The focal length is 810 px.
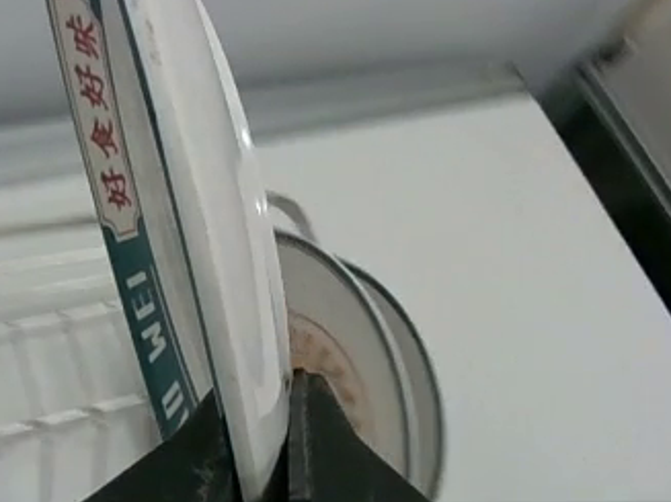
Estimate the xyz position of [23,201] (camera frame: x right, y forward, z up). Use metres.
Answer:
(-0.204, 0.520, 0.032)

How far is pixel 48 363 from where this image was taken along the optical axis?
1.558 feet

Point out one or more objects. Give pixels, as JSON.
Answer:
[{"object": "plate", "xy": [161, 187]}]

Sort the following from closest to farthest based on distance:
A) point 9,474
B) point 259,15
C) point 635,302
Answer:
point 9,474 < point 259,15 < point 635,302

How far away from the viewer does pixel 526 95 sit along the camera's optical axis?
0.798 metres

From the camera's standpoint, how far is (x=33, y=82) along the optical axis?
0.528 m

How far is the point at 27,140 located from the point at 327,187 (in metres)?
0.224

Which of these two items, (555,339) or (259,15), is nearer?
(259,15)

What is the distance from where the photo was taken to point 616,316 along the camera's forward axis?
0.702 meters

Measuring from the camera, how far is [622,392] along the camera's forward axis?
66.2 centimetres

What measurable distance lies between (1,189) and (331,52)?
0.963ft

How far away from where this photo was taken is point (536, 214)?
0.723 metres

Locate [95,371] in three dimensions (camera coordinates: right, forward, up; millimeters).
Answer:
(-147, 484, -74)

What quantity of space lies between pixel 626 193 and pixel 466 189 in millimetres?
336

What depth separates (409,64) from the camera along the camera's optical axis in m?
0.758

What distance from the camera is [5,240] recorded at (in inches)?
19.77

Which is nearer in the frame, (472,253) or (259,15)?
(259,15)

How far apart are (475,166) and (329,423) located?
62.6 cm
